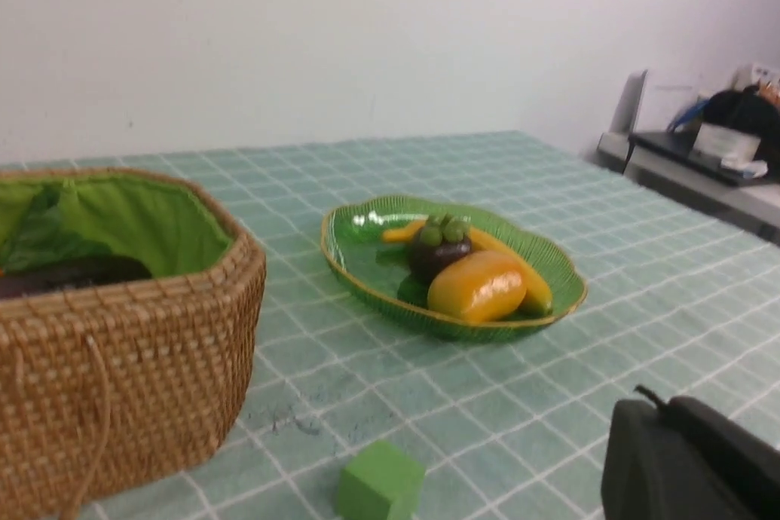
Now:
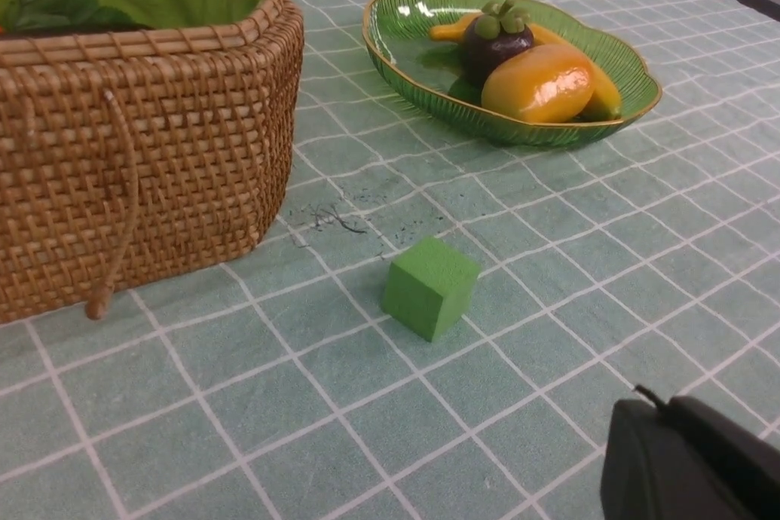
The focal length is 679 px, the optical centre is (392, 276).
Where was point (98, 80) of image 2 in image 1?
[81, 328]
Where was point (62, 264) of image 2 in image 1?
[32, 484]
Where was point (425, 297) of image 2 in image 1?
[374, 501]
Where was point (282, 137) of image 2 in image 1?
[243, 354]
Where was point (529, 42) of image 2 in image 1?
[468, 247]
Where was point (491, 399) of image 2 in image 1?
out of view
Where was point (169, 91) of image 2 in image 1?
[143, 332]
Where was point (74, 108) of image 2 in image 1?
[58, 352]
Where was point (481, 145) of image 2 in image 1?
[428, 339]
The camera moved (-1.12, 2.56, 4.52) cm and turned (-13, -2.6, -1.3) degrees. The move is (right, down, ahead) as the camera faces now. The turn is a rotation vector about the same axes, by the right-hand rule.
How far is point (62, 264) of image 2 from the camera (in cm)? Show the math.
Match in image 1: (32, 484)
Lens distortion: small
Corrected for the turn = (32, 484) rotated by (13, 2.6, 1.3) degrees = (81, 314)
Disparity in y = 314 − 264 = 50 px
Pixels from centre = 314 − 276 = 38 px
Depth = (focal length × move down − pixels from centre × move ahead) ÷ disparity = (679 × 2.56 − 38 × 4.52) ÷ 50 = (1738.24 − 171.76) ÷ 50 = 1566.48 ÷ 50 = 31.3 cm
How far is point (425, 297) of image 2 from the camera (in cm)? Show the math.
Match in image 1: (374, 501)
Lens distortion: small
Corrected for the turn = (374, 501) rotated by (13, 2.6, 1.3) degrees = (402, 339)
Disparity in y = 339 − 297 = 42 px
Pixels from centre = 339 − 276 = 63 px
Depth = (focal length × move down − pixels from centre × move ahead) ÷ disparity = (679 × 2.56 − 63 × 4.52) ÷ 42 = (1738.24 − 284.76) ÷ 42 = 1453.48 ÷ 42 = 34.6 cm
